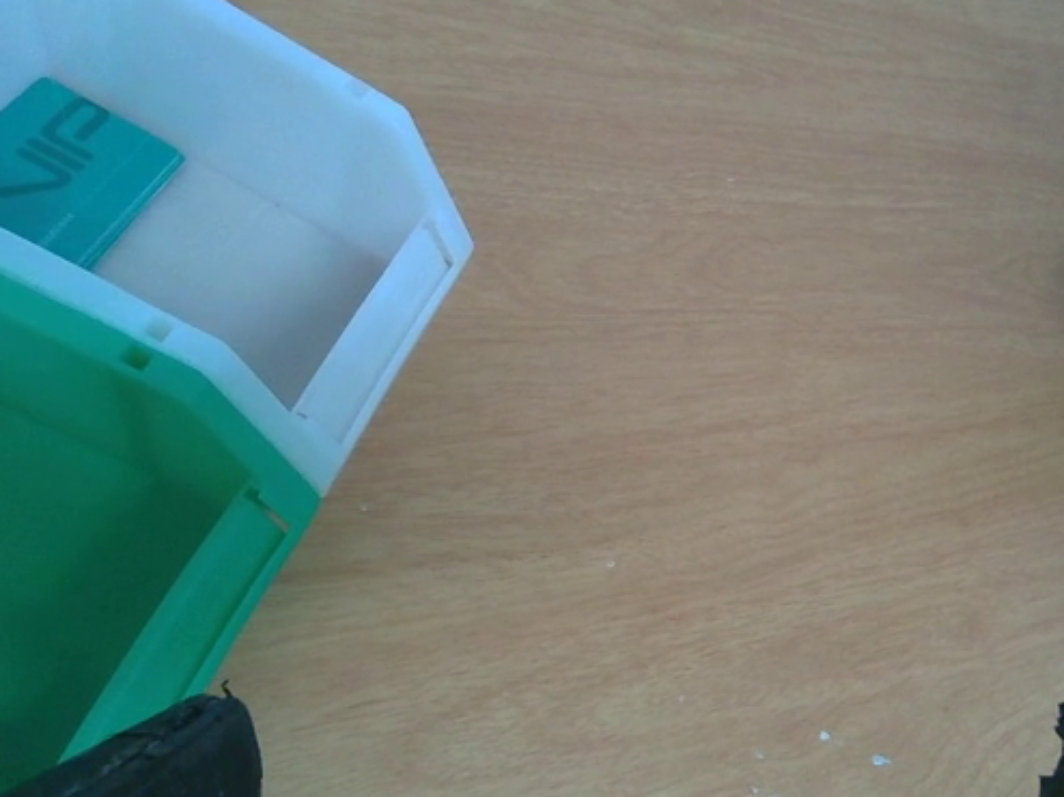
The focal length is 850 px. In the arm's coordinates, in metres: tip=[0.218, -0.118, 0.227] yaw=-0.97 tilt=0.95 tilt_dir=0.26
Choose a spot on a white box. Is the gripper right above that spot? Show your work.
White box: pixel (285, 244)
Where the gripper would land: (366, 791)
Offset right in the picture ≈ -0.061 m
Offset up in the picture ≈ 0.201 m
Picture right, in the arm's axes = (cos(yaw), sin(yaw)) = (cos(-0.97), sin(-0.97)) = (0.565, -0.825)
Picture up, in the arm's axes = (-sin(yaw), cos(yaw)) = (0.825, 0.565)
Move = offset right × picture right + offset up × picture up = -0.061 × (0.565, -0.825) + 0.201 × (0.825, 0.565) = (0.131, 0.164) m
Goal = tip + move = (0.218, -0.118) + (0.131, 0.164) = (0.349, 0.046) m
Length of the move = √(0.131² + 0.164²) = 0.210 m
Lined up (within 0.02 m)? 0.210 ≥ 0.02, so no
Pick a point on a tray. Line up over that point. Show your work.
Tray: pixel (91, 584)
Where the gripper would land: (366, 791)
Offset right in the picture ≈ -0.094 m
Offset up in the picture ≈ 0.059 m
Picture right, in the arm's axes = (cos(yaw), sin(yaw)) = (cos(-0.97), sin(-0.97)) = (0.565, -0.825)
Picture up, in the arm's axes = (-sin(yaw), cos(yaw)) = (0.825, 0.565)
Move = offset right × picture right + offset up × picture up = -0.094 × (0.565, -0.825) + 0.059 × (0.825, 0.565) = (-0.004, 0.111) m
Goal = tip + move = (0.218, -0.118) + (-0.004, 0.111) = (0.214, -0.007) m
Length of the move = √((-0.004)² + 0.111²) = 0.111 m
Lined up to begin with (within 0.02 m)? 0.111 ≥ 0.02, so no
